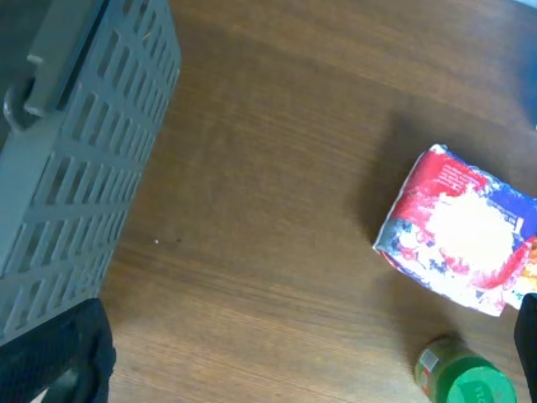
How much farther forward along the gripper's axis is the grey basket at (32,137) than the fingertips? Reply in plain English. About 8.6 cm along the axis.
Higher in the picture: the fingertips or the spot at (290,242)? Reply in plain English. In the picture, the spot at (290,242) appears higher than the fingertips.
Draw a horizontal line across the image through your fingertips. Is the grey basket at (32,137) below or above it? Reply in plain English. In the image, the grey basket at (32,137) is above the fingertips.
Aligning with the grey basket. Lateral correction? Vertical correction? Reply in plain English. Go 11.6 cm to the left and 1.2 cm up.
